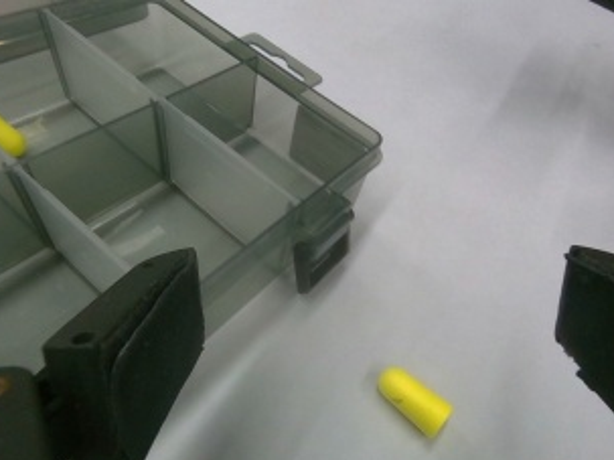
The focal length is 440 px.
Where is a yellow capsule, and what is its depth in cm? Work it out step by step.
Position in the image: (414, 402)
Edges: (383, 370), (444, 426)
Size in the image = sqrt((444 - 383)^2 + (426 - 370)^2) = 83 px
Actual size ≈ 2.5 cm
Distance from the camera = focal length * actual size / size in the image = 440 * 2.5 / 83 = 13.3 cm
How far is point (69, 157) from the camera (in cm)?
13.4
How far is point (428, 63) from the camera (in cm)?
28.2
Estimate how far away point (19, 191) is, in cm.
12.4
